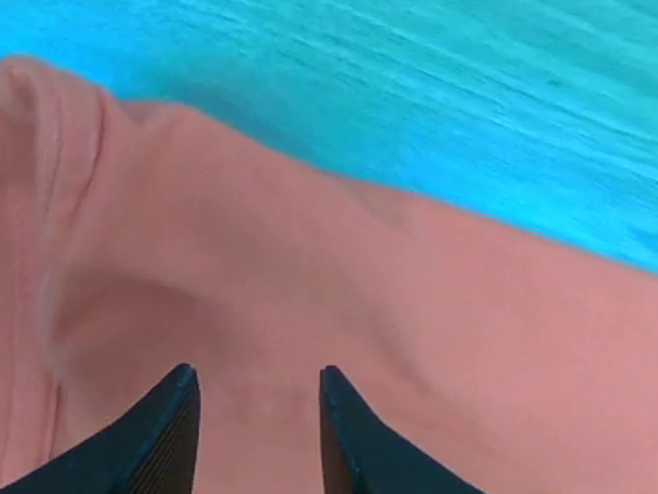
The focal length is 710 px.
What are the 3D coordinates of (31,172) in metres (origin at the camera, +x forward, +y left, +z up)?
(0.154, 0.066, 0.016)

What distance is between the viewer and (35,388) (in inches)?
5.96

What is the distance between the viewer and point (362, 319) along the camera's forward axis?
196 mm

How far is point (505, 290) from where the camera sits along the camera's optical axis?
20.6cm

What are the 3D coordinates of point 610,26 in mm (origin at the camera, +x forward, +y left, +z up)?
(203, -77, 60)

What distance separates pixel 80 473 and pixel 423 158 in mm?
133

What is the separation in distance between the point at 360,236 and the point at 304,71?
45mm

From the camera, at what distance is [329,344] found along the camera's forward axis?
19.2cm

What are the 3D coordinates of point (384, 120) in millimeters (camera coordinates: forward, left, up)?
(191, -14, 33)

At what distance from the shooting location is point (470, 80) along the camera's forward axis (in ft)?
0.641

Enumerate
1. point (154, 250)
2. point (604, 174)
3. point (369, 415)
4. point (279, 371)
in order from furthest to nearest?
1. point (604, 174)
2. point (279, 371)
3. point (154, 250)
4. point (369, 415)

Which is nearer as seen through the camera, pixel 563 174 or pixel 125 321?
pixel 125 321

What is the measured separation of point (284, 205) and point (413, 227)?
0.128ft

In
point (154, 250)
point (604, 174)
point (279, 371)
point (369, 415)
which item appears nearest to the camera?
point (369, 415)

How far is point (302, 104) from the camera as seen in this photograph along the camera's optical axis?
0.185 metres

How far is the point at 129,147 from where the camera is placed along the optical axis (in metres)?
0.158

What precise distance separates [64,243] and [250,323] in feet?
0.169

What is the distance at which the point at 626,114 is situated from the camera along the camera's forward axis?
0.208 meters

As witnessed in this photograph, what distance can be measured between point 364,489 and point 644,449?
0.175 m

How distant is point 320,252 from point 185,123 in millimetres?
47

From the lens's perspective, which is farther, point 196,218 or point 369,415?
point 196,218

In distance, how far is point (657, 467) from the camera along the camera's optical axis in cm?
22.6
